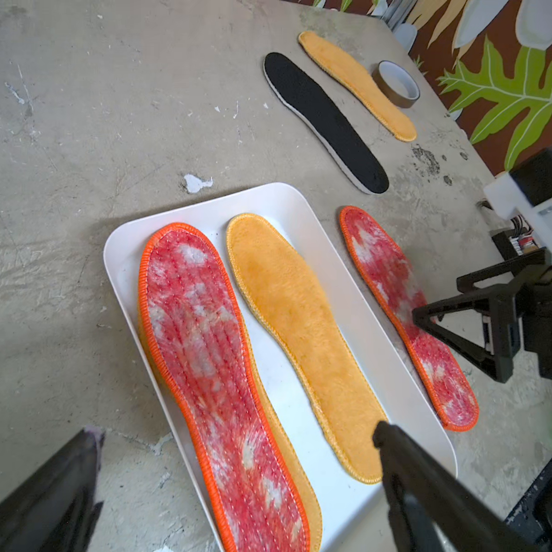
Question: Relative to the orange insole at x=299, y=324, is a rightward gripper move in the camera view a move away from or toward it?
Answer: Toward

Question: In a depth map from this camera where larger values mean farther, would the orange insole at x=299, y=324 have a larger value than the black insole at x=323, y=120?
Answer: No

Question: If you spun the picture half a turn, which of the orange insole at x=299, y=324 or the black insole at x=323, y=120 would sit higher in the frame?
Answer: The orange insole

